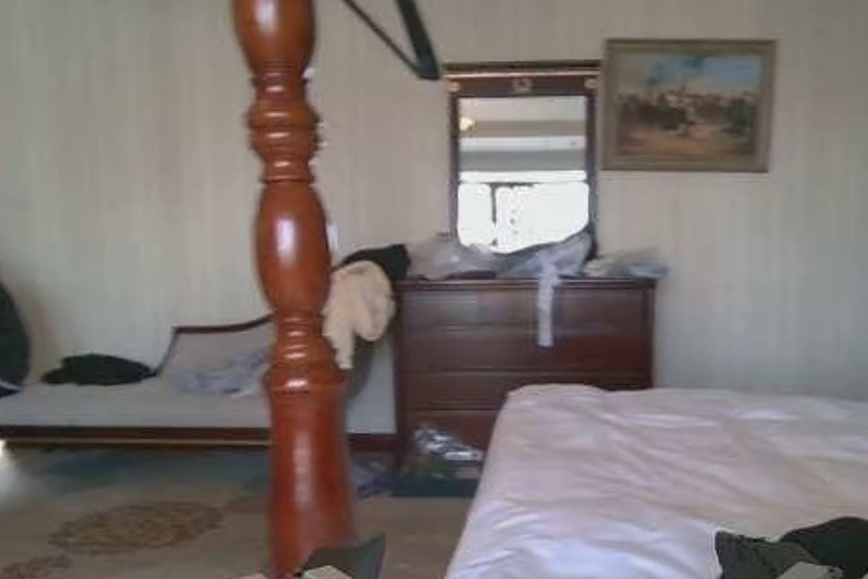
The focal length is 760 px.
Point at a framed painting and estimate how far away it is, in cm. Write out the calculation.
Location: (685, 102)
Edge pixels: (602, 106), (771, 106)
Size in pixels = 771 - 602 = 169 px
Real size ≈ 81.6 cm
Distance = focal length × real size / size in pixels = 760 × 81.6 / 169 = 367.0 cm
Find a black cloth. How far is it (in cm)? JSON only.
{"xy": [89, 367], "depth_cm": 376.5}
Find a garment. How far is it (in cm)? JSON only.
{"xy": [361, 307], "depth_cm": 308.2}
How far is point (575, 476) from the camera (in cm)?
112.0
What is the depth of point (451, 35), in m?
3.671
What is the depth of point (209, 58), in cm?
373.4
